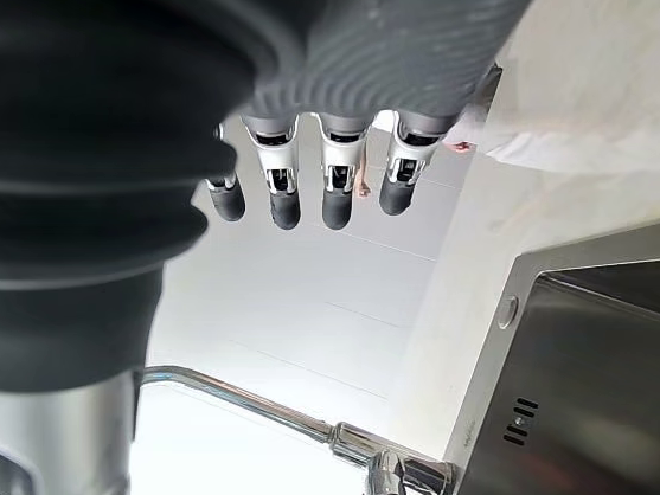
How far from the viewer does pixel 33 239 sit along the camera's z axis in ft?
0.14

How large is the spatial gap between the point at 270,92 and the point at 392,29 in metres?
0.03

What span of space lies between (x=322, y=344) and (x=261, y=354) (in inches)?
9.67

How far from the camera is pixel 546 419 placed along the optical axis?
0.35 metres

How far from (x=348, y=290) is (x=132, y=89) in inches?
52.82

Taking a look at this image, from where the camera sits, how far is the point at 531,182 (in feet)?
1.69

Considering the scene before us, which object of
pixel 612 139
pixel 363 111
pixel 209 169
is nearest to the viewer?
pixel 209 169

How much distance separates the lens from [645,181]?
25.8 cm

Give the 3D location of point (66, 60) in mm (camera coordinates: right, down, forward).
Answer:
(-31, -22, 43)

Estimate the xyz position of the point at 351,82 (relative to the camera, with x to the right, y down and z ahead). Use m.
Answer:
(0.004, -0.034, 0.081)

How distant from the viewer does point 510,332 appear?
37.6cm

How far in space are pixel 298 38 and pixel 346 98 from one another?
23 millimetres

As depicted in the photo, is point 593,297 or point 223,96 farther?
point 593,297

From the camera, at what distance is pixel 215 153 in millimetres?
66

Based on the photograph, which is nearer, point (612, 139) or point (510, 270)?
point (612, 139)

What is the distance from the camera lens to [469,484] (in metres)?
0.36

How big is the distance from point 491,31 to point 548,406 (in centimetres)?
37.7

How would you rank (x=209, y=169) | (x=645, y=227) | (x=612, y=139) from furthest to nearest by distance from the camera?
(x=612, y=139) > (x=645, y=227) > (x=209, y=169)

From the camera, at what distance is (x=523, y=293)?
1.250 ft

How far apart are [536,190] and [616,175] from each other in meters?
0.19

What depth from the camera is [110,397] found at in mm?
53

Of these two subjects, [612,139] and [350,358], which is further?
[350,358]

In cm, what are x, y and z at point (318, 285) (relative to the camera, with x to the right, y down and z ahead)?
(-5.0, 14.7, 139.1)
